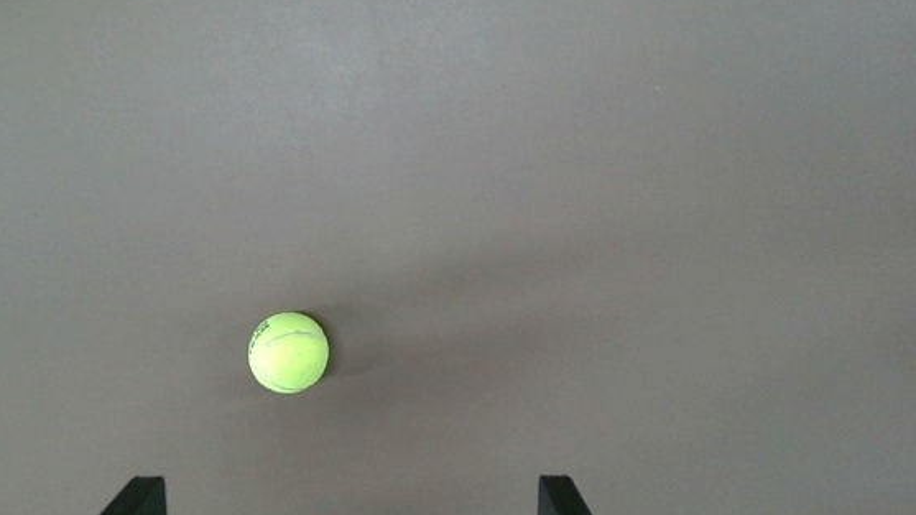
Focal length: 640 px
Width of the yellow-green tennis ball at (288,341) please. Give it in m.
0.063
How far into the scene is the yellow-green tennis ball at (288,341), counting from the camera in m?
0.505
